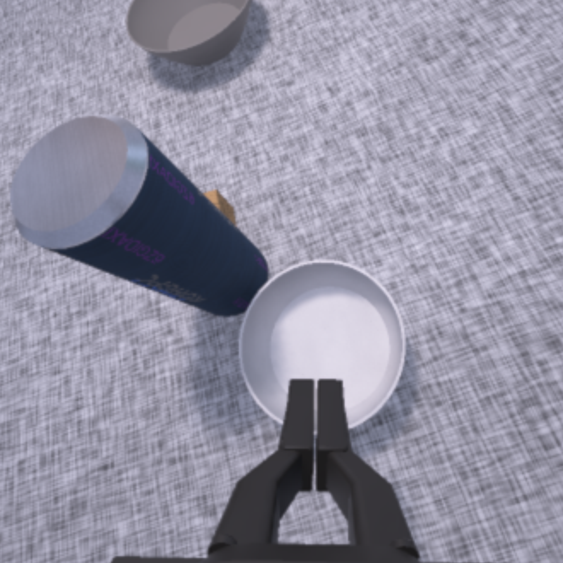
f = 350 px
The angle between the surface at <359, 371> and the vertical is 90°.
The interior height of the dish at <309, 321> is 0.03 m.
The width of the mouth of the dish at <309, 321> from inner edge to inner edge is 0.09 m.
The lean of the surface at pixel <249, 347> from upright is 8°.
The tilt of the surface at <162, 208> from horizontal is 90°.
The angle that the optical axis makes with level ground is 66°.
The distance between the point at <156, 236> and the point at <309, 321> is 0.12 m.
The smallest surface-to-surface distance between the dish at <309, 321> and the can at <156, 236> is 0.01 m.
